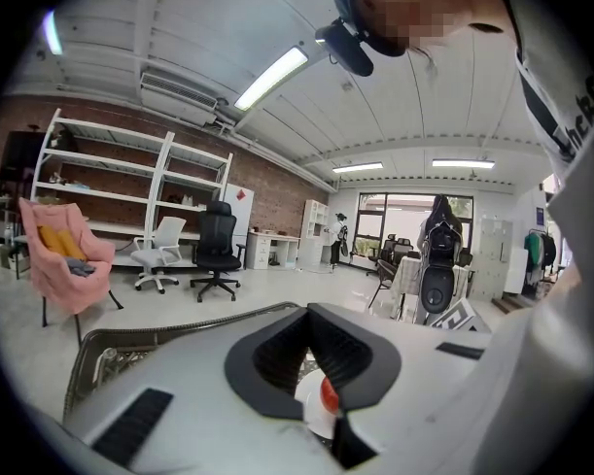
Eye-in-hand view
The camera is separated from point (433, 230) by 107.8 cm.
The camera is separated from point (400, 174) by 304.9 cm.
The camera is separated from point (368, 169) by 324.3 cm.
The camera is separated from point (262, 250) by 261.6 cm.
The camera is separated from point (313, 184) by 407.7 cm.
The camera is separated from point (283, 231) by 350.9 cm.
